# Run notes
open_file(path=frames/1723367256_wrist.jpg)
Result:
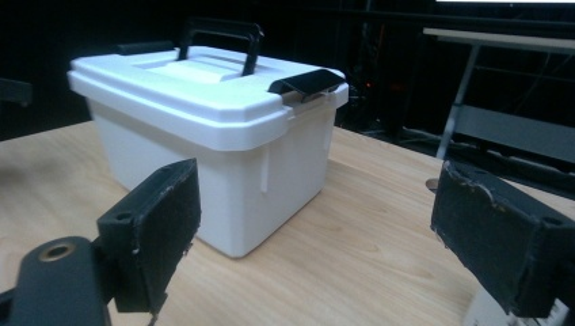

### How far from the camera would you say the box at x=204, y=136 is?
roughly 19.8 cm

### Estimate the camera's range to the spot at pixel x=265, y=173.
roughly 24.0 cm

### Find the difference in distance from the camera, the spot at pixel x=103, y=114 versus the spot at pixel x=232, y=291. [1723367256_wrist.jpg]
roughly 6.1 cm

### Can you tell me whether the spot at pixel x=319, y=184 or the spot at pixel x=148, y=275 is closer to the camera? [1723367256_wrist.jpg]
the spot at pixel x=148, y=275

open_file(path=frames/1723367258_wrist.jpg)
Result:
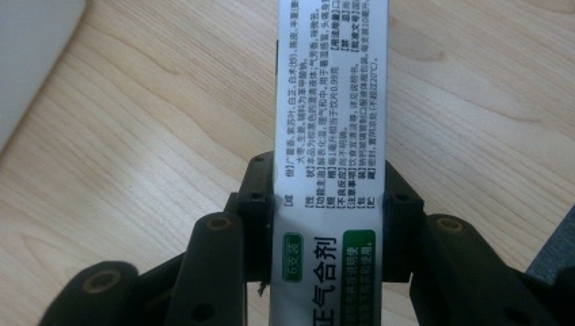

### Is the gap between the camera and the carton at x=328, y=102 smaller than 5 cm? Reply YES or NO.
NO

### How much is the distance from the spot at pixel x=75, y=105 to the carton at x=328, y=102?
roughly 16.2 cm

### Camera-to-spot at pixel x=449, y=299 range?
roughly 5.6 cm

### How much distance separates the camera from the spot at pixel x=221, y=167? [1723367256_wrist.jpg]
roughly 21.7 cm

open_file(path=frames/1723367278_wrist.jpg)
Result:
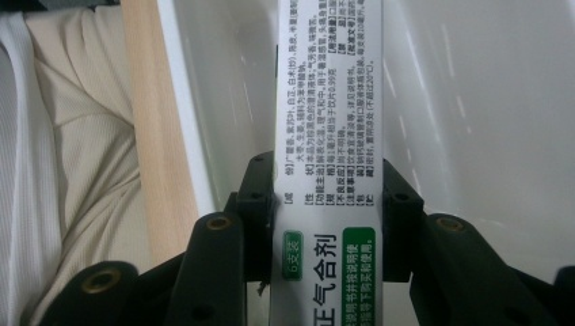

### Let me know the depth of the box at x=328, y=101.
roughly 8.2 cm

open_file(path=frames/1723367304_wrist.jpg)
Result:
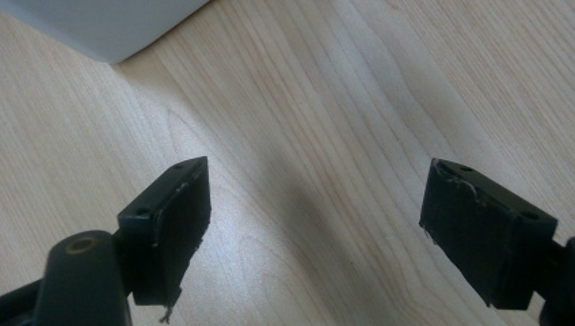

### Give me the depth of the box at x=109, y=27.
roughly 12.8 cm

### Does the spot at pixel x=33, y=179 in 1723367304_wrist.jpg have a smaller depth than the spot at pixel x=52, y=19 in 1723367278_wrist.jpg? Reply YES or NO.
YES

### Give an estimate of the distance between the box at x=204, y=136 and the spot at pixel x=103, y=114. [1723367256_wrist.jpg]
roughly 16.9 cm

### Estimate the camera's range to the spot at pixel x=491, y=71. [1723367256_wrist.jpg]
roughly 147.7 cm

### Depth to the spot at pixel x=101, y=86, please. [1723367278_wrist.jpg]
roughly 31.7 cm

